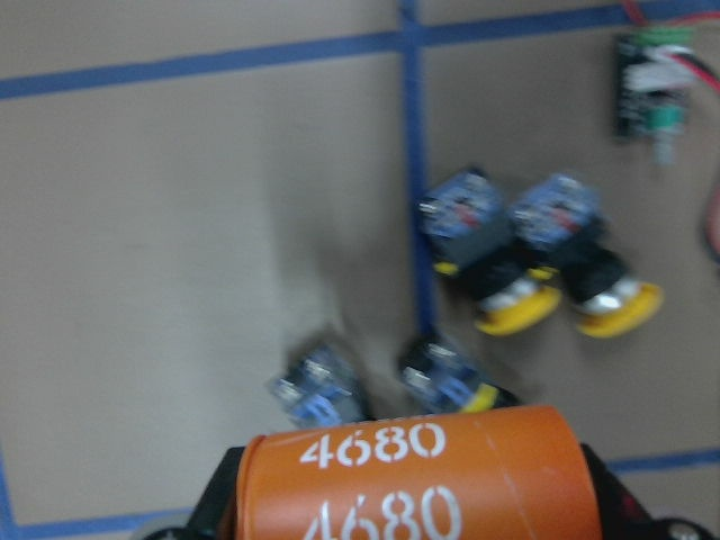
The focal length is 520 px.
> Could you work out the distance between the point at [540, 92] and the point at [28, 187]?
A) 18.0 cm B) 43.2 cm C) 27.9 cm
C) 27.9 cm
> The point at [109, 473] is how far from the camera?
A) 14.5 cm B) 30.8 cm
B) 30.8 cm
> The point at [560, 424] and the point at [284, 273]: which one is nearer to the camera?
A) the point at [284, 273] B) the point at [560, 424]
B) the point at [560, 424]
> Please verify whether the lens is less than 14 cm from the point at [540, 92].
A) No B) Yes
A) No
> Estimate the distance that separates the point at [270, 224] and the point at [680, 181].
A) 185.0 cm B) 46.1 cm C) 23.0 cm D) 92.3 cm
C) 23.0 cm
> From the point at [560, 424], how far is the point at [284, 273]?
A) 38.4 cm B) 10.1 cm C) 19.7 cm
C) 19.7 cm
